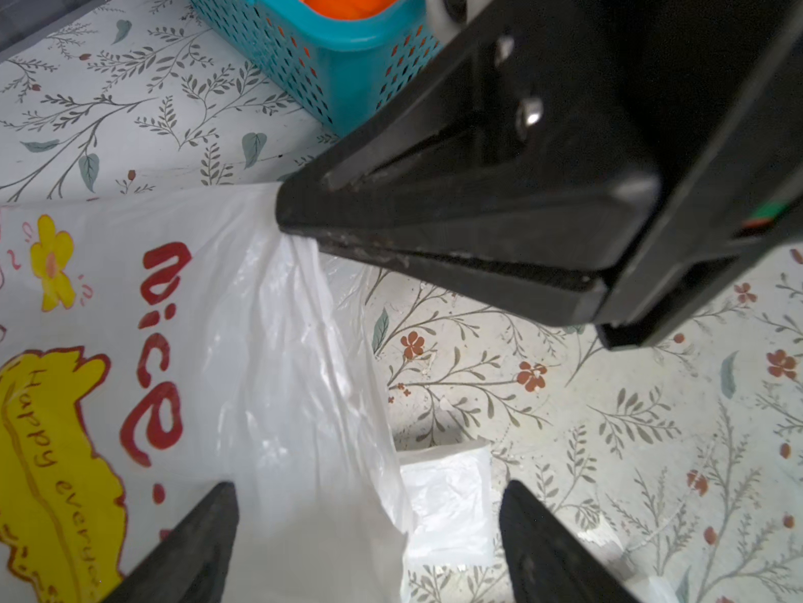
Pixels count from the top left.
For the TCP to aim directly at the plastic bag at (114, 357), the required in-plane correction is 8.6 cm to the left and 2.0 cm up.
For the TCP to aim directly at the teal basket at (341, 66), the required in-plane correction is 1.3 cm to the left and 11.1 cm up.
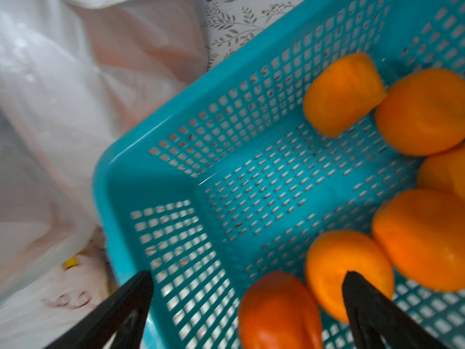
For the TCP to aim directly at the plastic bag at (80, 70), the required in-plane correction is 10.9 cm to the left and 8.6 cm up.
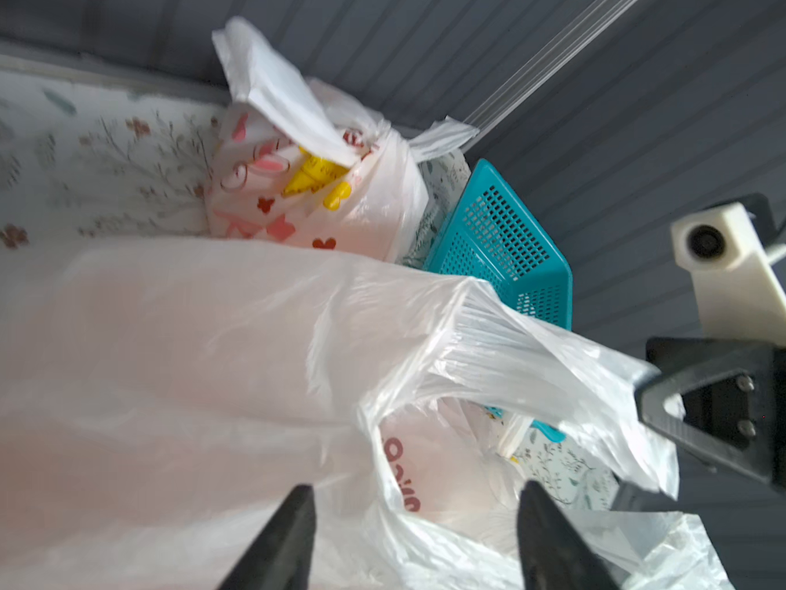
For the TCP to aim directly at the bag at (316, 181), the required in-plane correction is 8.8 cm to the left and 0.4 cm up.
